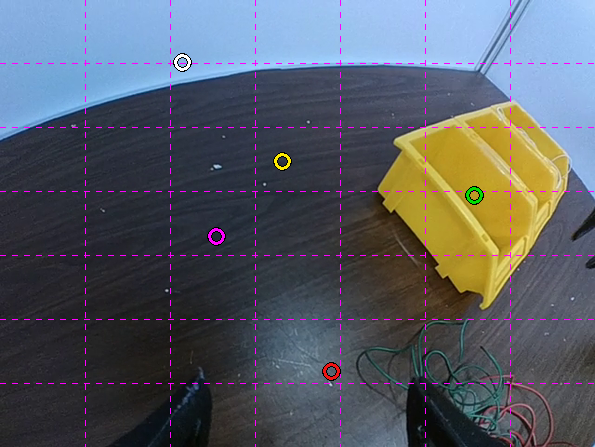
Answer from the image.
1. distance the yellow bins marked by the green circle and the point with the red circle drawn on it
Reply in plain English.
26 centimetres or so.
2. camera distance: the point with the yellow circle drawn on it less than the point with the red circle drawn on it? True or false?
False.
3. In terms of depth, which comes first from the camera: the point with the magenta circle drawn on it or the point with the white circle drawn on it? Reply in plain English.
the point with the magenta circle drawn on it
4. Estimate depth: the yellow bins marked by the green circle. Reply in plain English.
That's 34 centimetres.
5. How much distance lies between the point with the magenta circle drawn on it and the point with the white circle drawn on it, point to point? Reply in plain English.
I get 29 centimetres.
